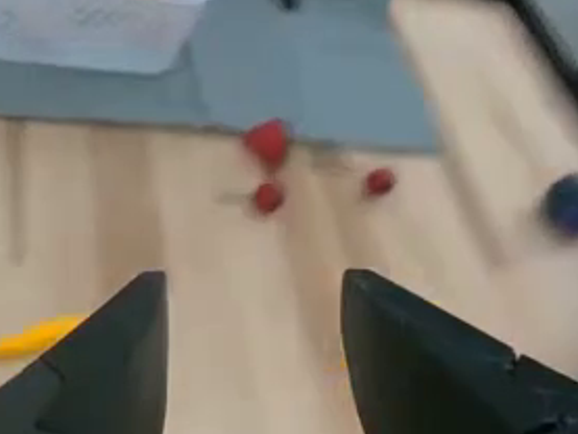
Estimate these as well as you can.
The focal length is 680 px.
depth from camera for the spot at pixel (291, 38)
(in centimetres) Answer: 62.2 centimetres
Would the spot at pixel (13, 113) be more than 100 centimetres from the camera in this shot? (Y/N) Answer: N
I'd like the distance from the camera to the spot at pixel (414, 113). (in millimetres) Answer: 638 millimetres
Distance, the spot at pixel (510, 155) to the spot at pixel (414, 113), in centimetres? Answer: 10.4 centimetres
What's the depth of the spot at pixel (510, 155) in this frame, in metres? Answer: 0.667 metres
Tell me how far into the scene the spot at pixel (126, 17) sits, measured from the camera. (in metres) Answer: 0.454 metres
